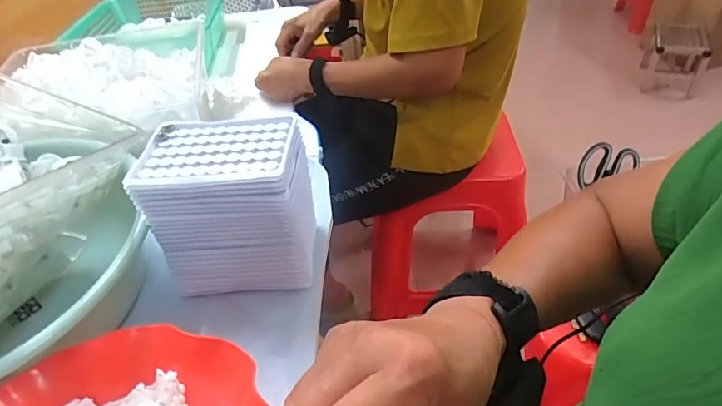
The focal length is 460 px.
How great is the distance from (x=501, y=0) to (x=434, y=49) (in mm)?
160

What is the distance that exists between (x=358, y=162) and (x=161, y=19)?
610mm

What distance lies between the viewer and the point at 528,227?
13.82 inches

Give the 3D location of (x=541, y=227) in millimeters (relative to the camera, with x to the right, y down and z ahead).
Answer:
(135, 18, 348)

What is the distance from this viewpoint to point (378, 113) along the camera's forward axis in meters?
0.83

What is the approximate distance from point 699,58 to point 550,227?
2.40m

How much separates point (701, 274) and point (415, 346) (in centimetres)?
14.3

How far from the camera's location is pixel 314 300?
0.44 m

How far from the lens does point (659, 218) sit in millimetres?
293

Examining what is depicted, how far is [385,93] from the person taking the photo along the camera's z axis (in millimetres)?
742

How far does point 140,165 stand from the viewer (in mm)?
389

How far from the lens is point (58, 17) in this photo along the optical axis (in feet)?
3.68

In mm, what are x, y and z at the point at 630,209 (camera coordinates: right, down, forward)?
(188, 4, 325)

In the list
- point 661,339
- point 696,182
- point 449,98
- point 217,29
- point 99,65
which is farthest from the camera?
point 217,29

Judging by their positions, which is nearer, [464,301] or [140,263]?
[464,301]

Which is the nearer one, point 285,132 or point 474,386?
point 474,386

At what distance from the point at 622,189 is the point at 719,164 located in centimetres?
8.0

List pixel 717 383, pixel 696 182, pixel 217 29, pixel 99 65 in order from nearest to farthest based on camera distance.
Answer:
pixel 717 383 < pixel 696 182 < pixel 99 65 < pixel 217 29

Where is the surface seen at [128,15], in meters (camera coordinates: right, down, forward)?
(-0.550, -0.444, 1.098)

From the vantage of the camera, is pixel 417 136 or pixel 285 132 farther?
pixel 417 136

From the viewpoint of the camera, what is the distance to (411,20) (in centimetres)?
64.9

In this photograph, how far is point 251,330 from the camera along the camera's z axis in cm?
42.4

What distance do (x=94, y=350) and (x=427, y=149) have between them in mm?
597
